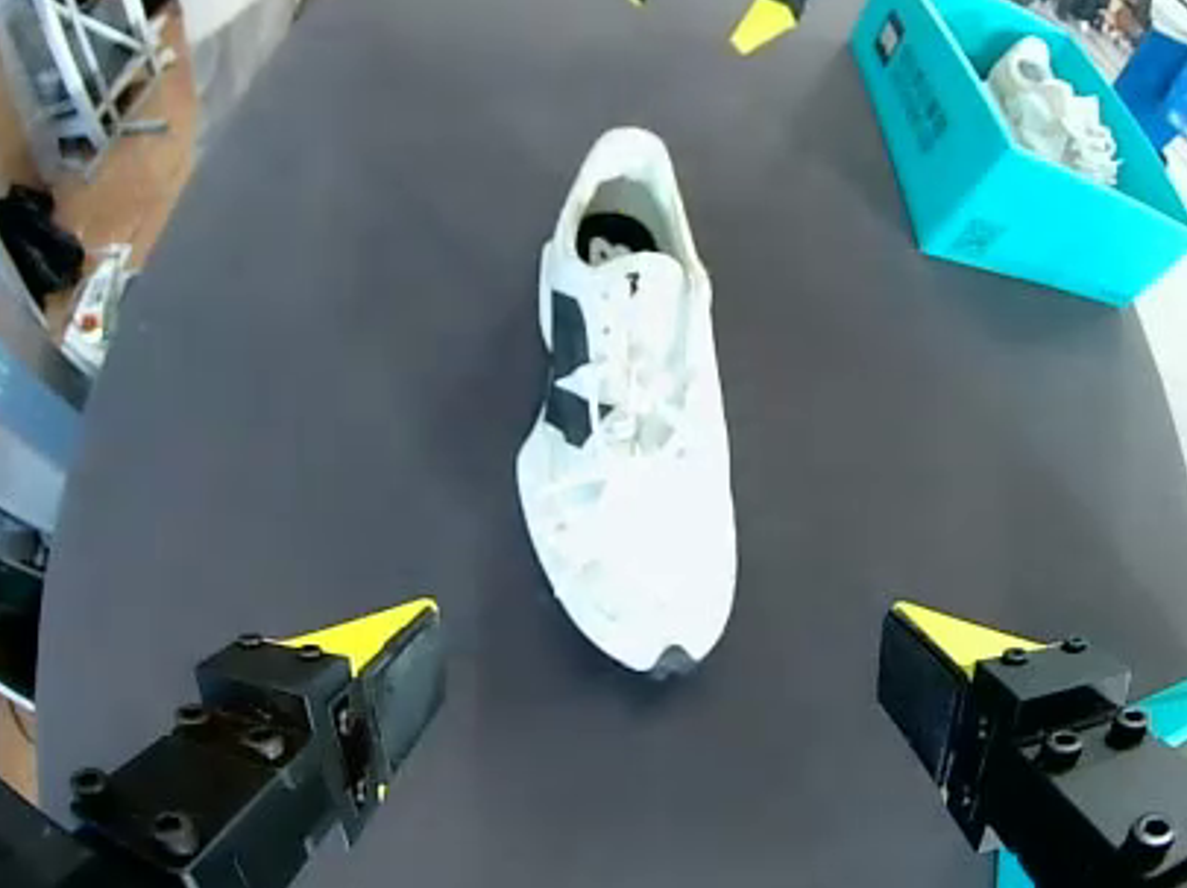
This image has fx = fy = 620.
1. I'm curious how wide the shoe is.
A. 54 millimetres
B. 92 millimetres
C. 155 millimetres
B
2. Tell me the distance from the viewpoint to the shoe.
A. 560 millimetres
B. 291 millimetres
B
